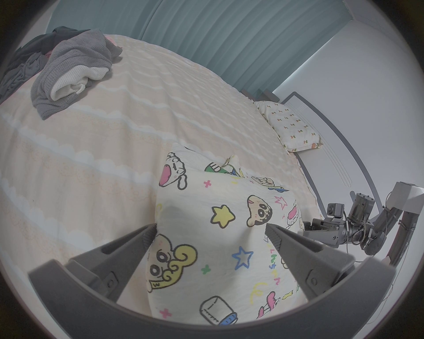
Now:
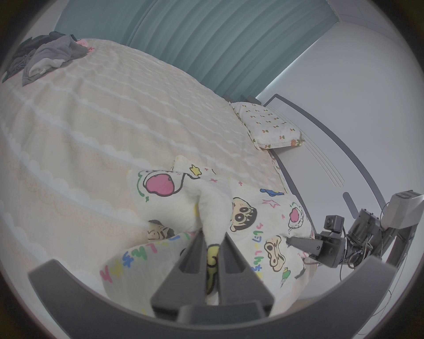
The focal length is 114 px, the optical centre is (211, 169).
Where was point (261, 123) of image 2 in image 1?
[288, 127]
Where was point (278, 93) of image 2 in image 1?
[296, 91]
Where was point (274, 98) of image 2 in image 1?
[293, 96]
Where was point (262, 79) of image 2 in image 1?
[278, 74]
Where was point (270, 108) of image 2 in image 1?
[290, 107]
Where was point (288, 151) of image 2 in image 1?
[308, 153]
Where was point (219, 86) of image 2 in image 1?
[238, 81]
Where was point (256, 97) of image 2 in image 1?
[273, 92]
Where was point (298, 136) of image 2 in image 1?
[318, 140]
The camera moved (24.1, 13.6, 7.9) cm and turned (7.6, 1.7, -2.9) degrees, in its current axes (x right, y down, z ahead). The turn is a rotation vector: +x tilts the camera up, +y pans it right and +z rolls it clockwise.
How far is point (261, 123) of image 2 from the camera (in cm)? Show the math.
In image 1: (288, 127)
Lens distortion: too large to triangulate
Depth ≈ 75.2 cm
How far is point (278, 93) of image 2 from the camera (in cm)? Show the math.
In image 1: (296, 91)
Lens distortion: too large to triangulate
Depth ≈ 102.6 cm
